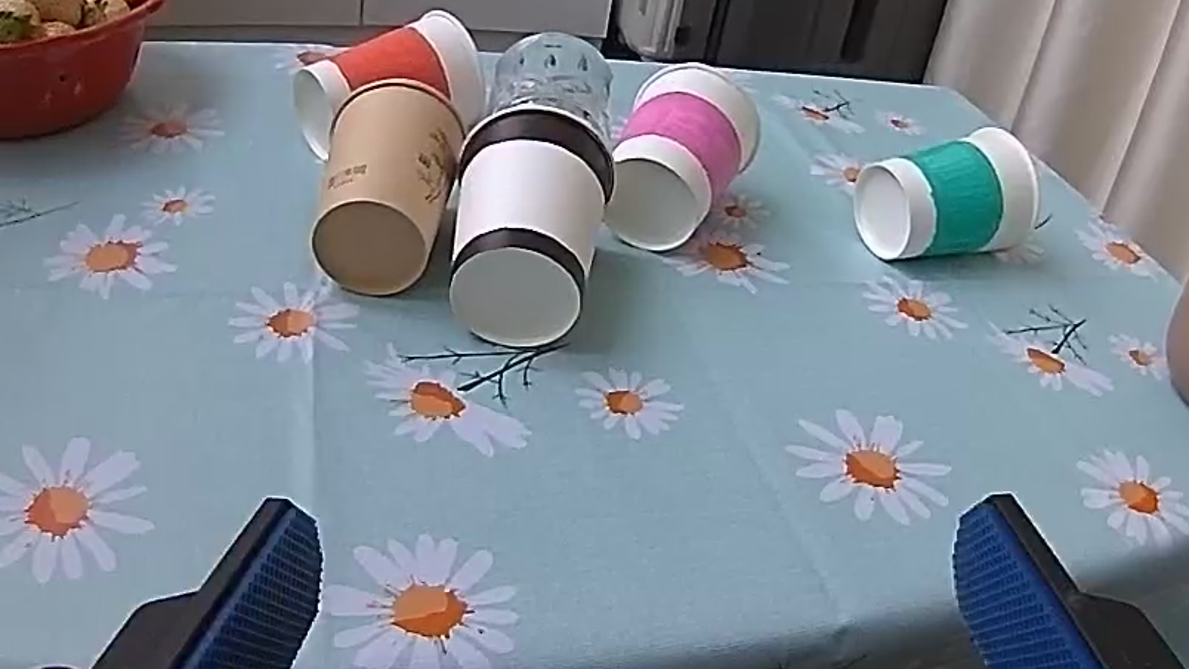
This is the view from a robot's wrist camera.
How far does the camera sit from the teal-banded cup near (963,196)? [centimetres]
~47.6 centimetres

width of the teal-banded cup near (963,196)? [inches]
~2.4 inches

